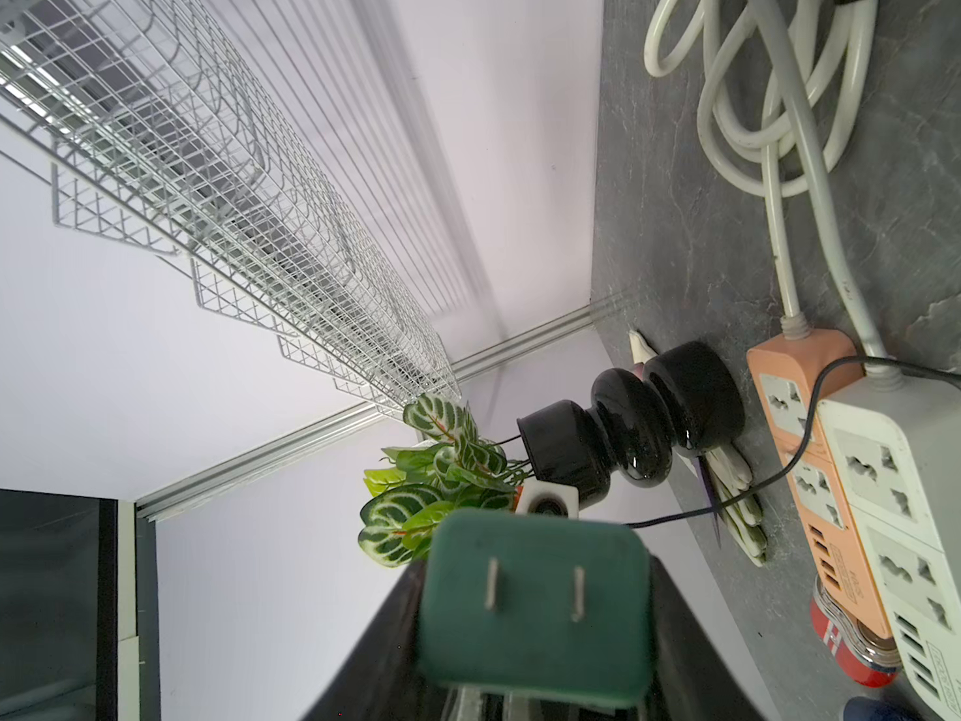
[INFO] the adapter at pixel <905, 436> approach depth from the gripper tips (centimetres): 8
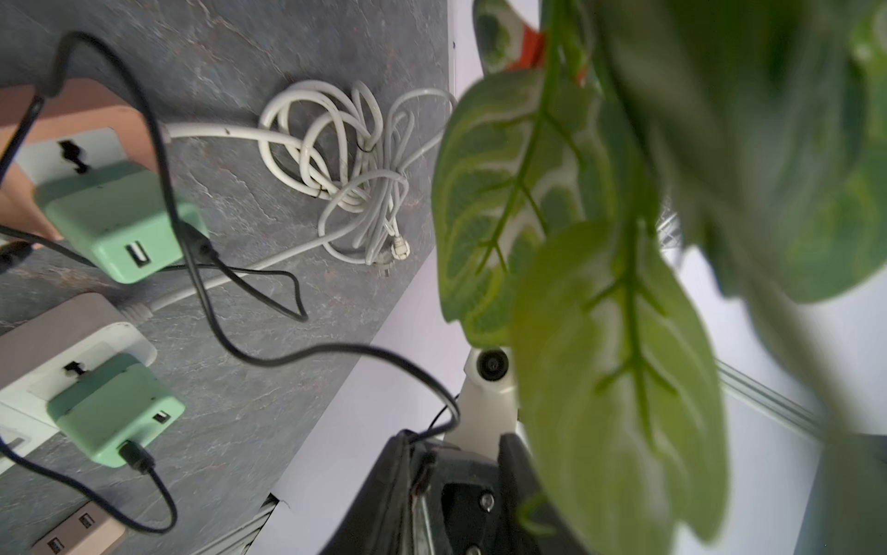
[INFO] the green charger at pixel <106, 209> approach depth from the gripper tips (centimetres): 7
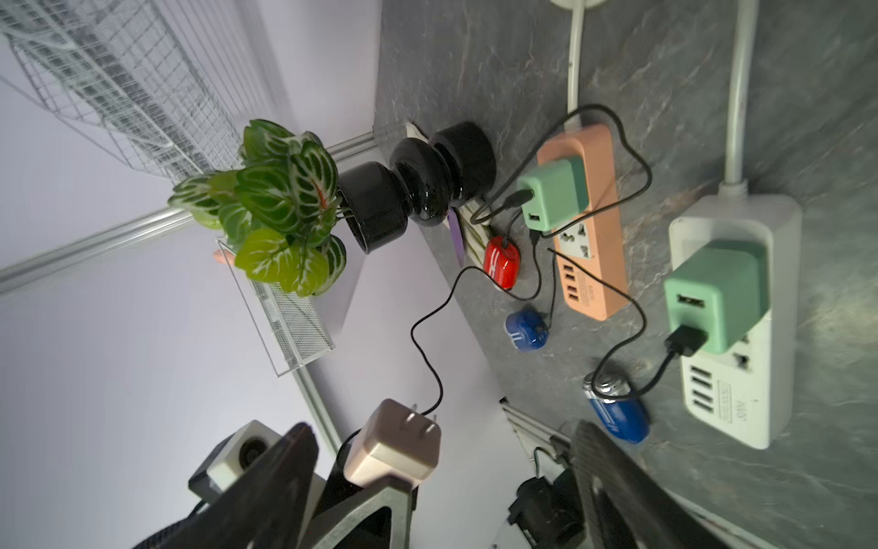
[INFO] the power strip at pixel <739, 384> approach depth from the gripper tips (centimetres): 9
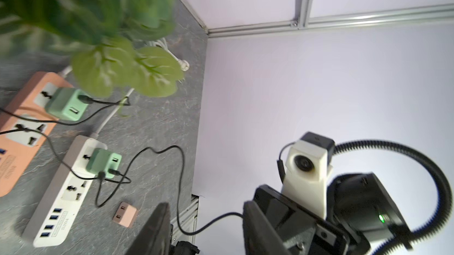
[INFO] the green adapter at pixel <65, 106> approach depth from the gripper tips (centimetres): 16
